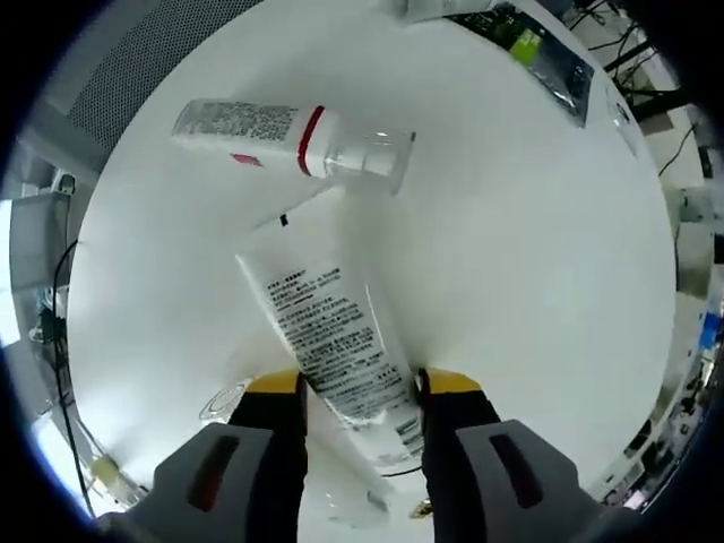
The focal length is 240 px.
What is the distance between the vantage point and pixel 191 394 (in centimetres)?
12.7

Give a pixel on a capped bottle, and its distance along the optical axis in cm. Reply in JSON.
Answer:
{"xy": [283, 136], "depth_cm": 8.0}

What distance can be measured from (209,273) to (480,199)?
0.153 meters

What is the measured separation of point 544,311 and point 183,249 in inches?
8.88

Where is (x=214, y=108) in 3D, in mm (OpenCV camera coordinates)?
(-71, -76, 78)

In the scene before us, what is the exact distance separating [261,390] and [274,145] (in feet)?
0.324

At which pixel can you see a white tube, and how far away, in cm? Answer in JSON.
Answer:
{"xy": [334, 351], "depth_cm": 9.6}

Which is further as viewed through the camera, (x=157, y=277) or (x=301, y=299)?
(x=157, y=277)

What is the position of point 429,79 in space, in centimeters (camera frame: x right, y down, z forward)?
(3.7, -10.7, 10.2)

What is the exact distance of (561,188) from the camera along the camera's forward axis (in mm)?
108

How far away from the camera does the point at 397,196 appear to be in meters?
0.111

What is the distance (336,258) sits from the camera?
94mm

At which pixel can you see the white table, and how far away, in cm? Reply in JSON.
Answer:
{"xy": [509, 249], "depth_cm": 11.3}

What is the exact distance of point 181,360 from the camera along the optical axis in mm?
124

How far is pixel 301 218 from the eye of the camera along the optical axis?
95 millimetres

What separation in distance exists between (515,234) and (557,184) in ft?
0.171

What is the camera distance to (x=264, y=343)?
12.0 cm

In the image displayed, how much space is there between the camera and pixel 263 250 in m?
0.100
